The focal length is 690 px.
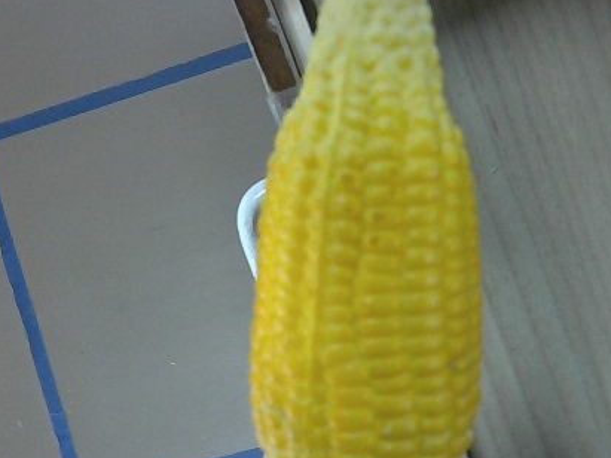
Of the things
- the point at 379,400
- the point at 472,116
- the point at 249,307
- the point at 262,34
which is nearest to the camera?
the point at 379,400

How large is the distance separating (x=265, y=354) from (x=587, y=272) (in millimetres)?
203

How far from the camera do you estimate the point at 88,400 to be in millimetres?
434

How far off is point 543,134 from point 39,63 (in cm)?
31.0

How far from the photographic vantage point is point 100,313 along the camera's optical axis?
1.421 feet

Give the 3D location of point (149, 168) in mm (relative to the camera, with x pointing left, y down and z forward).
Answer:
(97, -37, 430)

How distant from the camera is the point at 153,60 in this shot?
43.0cm

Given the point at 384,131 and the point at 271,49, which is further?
the point at 271,49

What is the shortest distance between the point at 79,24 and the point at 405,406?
0.39 metres

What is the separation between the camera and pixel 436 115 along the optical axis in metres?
0.12

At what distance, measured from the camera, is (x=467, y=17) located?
28.8 cm

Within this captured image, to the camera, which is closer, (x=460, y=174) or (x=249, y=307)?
(x=460, y=174)

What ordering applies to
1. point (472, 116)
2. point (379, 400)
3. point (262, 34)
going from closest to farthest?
point (379, 400) → point (262, 34) → point (472, 116)

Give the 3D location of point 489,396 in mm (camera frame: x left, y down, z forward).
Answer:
(-78, 71, 291)

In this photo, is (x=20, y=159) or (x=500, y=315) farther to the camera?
(x=20, y=159)

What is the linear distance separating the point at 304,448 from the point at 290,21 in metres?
0.16

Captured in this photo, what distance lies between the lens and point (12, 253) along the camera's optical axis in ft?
1.44

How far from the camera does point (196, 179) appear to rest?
42.7cm

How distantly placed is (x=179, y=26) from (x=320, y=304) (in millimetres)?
346

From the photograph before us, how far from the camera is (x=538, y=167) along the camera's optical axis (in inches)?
11.33

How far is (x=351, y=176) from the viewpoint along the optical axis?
11.9cm

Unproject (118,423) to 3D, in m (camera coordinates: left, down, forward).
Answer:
(0.119, 0.124, 0.433)

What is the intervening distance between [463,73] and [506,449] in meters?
0.16
